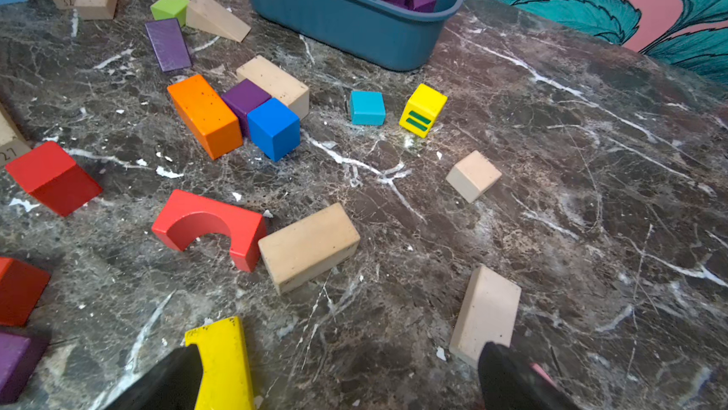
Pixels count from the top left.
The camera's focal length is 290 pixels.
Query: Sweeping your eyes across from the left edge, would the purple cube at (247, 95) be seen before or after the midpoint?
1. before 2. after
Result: 1.
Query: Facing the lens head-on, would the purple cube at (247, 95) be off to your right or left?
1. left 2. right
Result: 2.
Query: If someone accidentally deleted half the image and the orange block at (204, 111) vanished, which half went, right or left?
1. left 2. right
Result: 1.
